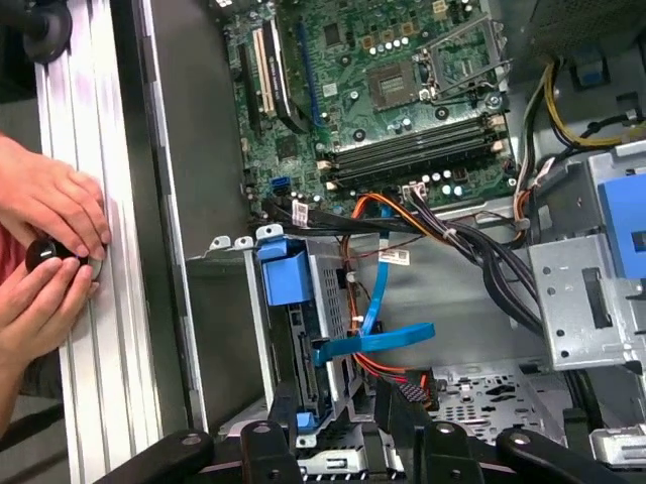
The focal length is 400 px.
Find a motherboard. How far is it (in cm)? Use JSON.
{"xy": [364, 96], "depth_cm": 37.7}
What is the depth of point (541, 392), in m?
0.27
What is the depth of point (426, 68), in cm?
35.9
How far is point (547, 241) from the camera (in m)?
0.28
